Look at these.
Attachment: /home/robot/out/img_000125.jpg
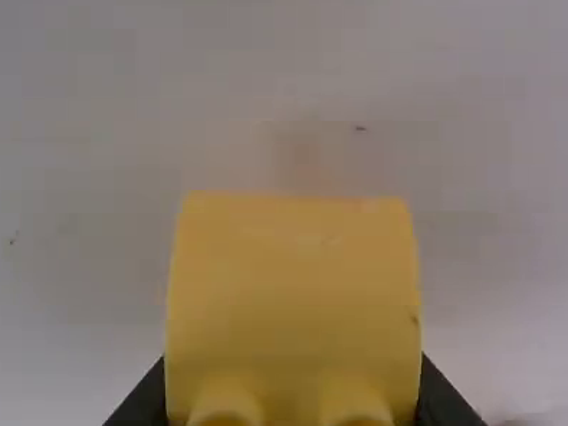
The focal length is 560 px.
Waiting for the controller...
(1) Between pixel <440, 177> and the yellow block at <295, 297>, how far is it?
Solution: From the yellow block at <295, 297> to pixel <440, 177> it is 1.7 in.
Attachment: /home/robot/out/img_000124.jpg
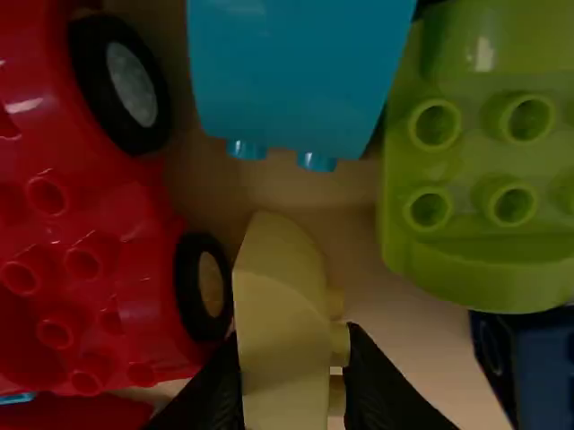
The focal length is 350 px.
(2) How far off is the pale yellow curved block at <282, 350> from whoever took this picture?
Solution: Along the camera's viewing axis, the pale yellow curved block at <282, 350> is 2.9 in out.
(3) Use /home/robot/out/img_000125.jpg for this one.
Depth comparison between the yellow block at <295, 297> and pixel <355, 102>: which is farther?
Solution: Between the yellow block at <295, 297> and pixel <355, 102>, the one lying at greater depth is pixel <355, 102>.
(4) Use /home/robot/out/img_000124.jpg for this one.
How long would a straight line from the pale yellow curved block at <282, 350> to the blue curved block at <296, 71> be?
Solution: A straight line from the pale yellow curved block at <282, 350> to the blue curved block at <296, 71> would be 2.1 in long.
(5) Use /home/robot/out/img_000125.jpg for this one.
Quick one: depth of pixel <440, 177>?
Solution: Looking through the camera, pixel <440, 177> is about 4.0 in away.
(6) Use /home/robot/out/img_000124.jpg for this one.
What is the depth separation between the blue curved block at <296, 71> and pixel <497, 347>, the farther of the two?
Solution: Taking the blue curved block at <296, 71> as the reference, pixel <497, 347> is farther away by 1.0 in.
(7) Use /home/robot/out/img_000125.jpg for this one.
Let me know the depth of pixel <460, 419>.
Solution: The z-distance from the camera to pixel <460, 419> is 2.7 in.
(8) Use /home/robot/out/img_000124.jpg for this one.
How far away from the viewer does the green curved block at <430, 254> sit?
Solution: The green curved block at <430, 254> has a depth from the camera of 2.8 in.
